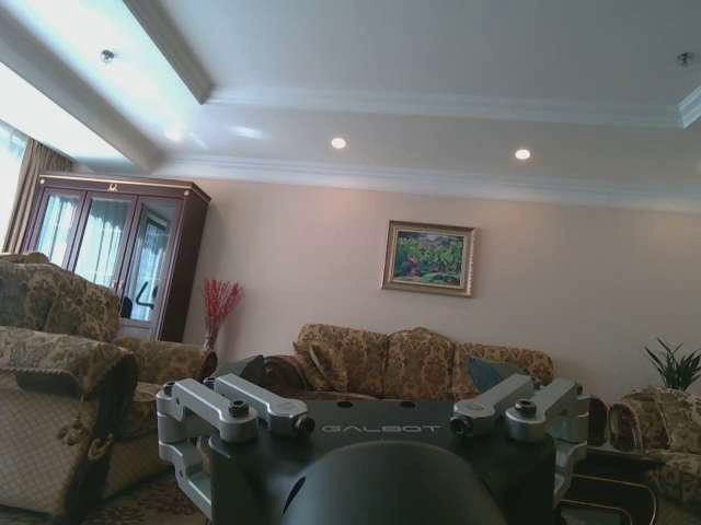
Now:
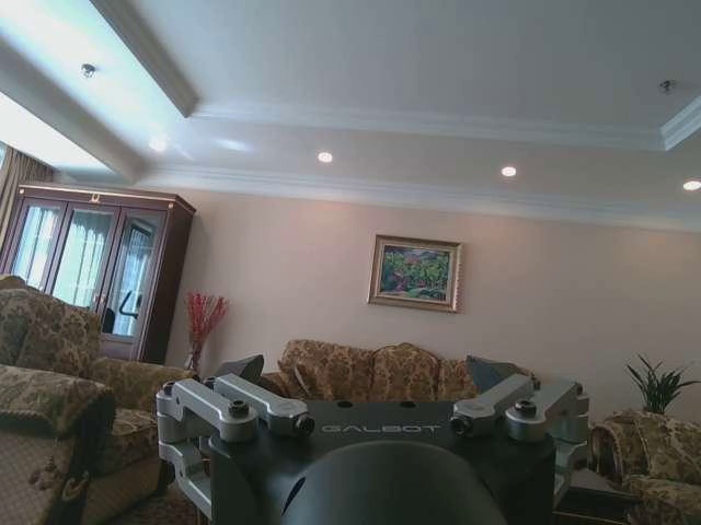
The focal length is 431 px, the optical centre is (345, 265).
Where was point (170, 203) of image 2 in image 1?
[186, 191]
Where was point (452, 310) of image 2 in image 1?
[466, 294]
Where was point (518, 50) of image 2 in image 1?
[532, 25]
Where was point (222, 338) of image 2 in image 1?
[238, 324]
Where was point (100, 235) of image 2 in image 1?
[117, 223]
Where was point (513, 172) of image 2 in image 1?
[527, 154]
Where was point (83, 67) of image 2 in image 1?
[102, 53]
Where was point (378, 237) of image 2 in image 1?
[391, 223]
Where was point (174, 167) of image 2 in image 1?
[190, 157]
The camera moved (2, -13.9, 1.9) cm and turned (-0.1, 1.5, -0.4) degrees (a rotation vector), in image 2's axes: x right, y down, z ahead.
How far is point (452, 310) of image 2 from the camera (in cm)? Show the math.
Same point in image 1: (466, 294)
Lens distortion: small
Without the rotation = (466, 294) rotated by (0.1, -1.5, 0.4) degrees = (454, 294)
Disparity in y = 294 - 310 = -16 px
Pixels from centre = 294 - 265 = 29 px
Depth = (focal length × move down - pixels from centre × move ahead) / disparity = (431 × (-13.9) - 29 × 1.9) / (-16) = (-5990.9 - 55.1) / (-16) = -6046 / (-16) = 377.9 cm
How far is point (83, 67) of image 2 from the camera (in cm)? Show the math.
Same point in image 1: (102, 53)
Lens distortion: small
Without the rotation = (102, 53) rotated by (0.1, -1.5, 0.4) degrees = (88, 47)
Disparity in y = 47 - 67 = -20 px
Pixels from centre = 47 - 265 = -218 px
Depth = (focal length × move down - pixels from centre × move ahead) / disparity = (431 × (-13.9) - (-218) × 1.9) / (-20) = (-5990.9 - (-414.2)) / (-20) = -5576.7 / (-20) = 278.8 cm
